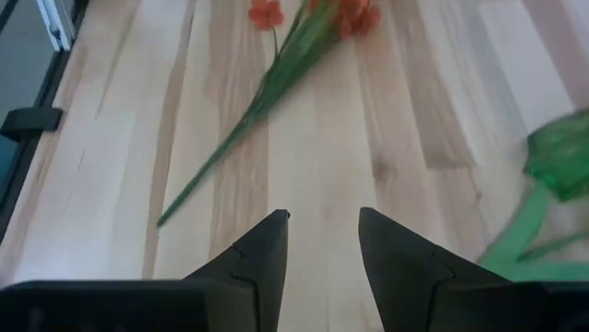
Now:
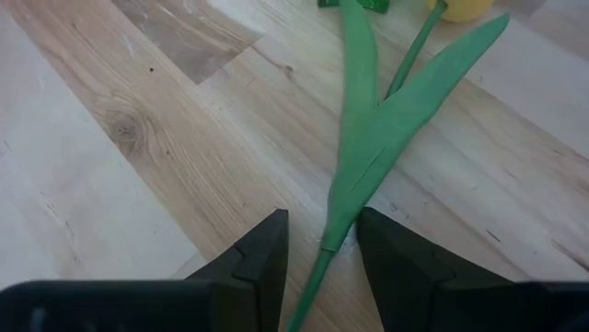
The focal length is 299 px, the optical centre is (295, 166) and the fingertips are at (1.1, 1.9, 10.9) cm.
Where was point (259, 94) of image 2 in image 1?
[455, 196]
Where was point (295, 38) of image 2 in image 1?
[494, 180]
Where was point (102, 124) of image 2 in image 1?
[372, 158]
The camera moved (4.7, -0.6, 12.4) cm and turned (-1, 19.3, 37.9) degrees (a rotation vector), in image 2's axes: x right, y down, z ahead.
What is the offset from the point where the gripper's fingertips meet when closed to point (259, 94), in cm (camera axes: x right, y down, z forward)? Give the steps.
Match in image 1: (455, 196)
Lens distortion: small
Corrected for the turn = (455, 196) rotated by (1, -19.3, -37.9) degrees = (333, 125)
Parallax in x = 333 - 259 = 74 px
Pixels from centre = 333 - 295 = 38 px
Depth = (focal length * move right - pixels from centre * move ahead) / parallax = (299 * 4.7 - 38 * 12.4) / 74 = (1405.3 - 471.2) / 74 = 934.1 / 74 = 12.6 cm
Right of the camera = (x - centre x) * depth / focal length = (259 - 295) * 12.6 / 299 = -1.5 cm
Down from the camera = (y - centre y) * depth / focal length = (94 - 166) * 12.6 / 299 = -3.0 cm
Offset = (right, down, depth) - fingertips = (-1.5, -3.0, 12.6) - (1.1, 1.9, 10.9) = (-2.6, -4.9, 1.7) cm
Between the fingers? no
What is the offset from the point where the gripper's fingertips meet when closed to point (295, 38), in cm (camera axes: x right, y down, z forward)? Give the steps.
Match in image 1: (494, 180)
Lens distortion: small
Corrected for the turn = (494, 180) rotated by (1, -19.3, -37.9) degrees = (349, 95)
Parallax in y = 95 - 38 = 57 px
Pixels from centre = 95 - 166 = -71 px
Depth = (focal length * move down - pixels from centre * move ahead) / parallax = (299 * (-0.6) - (-71) * 12.4) / 57 = (-179.4 - (-880.4)) / 57 = 701 / 57 = 12.3 cm
Right of the camera = (x - centre x) * depth / focal length = (295 - 295) * 12.3 / 299 = 0.0 cm
Down from the camera = (y - centre y) * depth / focal length = (38 - 166) * 12.3 / 299 = -5.3 cm
Offset = (right, down, depth) - fingertips = (0.0, -5.3, 12.3) - (1.1, 1.9, 10.9) = (-1.1, -7.2, 1.4) cm
Between the fingers? no
